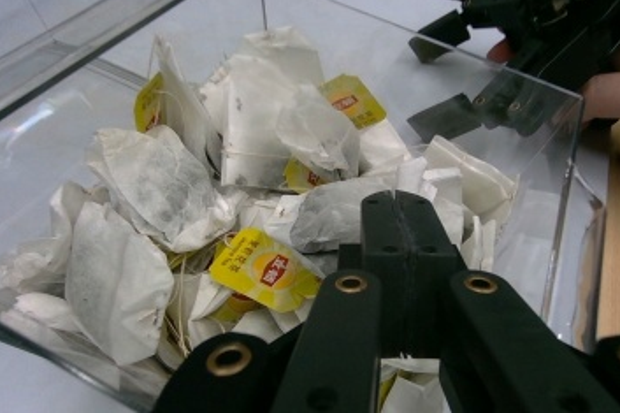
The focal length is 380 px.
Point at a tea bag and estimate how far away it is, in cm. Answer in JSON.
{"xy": [118, 278], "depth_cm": 12.1}
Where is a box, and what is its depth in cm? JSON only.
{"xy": [37, 136], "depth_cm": 22.6}
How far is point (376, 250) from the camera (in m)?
0.08
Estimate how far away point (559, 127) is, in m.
0.15
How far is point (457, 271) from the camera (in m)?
0.08
